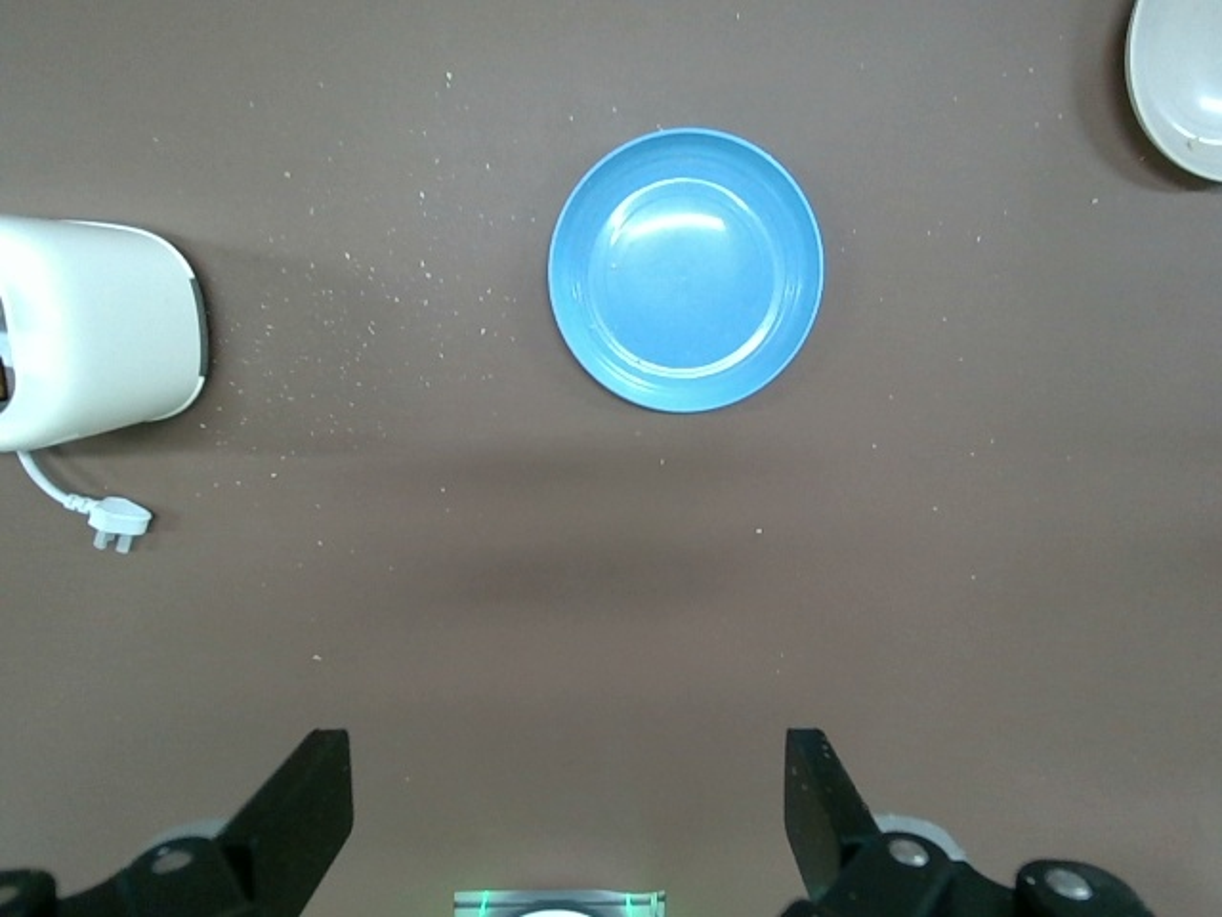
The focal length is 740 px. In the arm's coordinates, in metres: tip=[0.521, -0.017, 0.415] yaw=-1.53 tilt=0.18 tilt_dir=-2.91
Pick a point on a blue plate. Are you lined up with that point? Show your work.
Blue plate: at (684, 266)
Where the gripper would land: (584, 403)
Offset right in the image ~ 0.077 m
Offset up in the image ~ 0.101 m
Image right, in the arm's axes = (cos(yaw), sin(yaw)) = (cos(-1.53), sin(-1.53)) = (0.041, -0.999)
Image up, in the arm's axes = (-sin(yaw), cos(yaw)) = (0.999, 0.041)
Move = offset right * image right + offset up * image up = 0.077 * (0.041, -0.999) + 0.101 * (0.999, 0.041) = (0.104, -0.073) m
Goal = tip + move = (0.521, -0.017) + (0.104, -0.073) = (0.625, -0.090) m
Distance to move = sqrt(0.104**2 + (-0.073)**2) = 0.127 m
Lined up (within 0.02 m)? 0.127 >= 0.02, so no
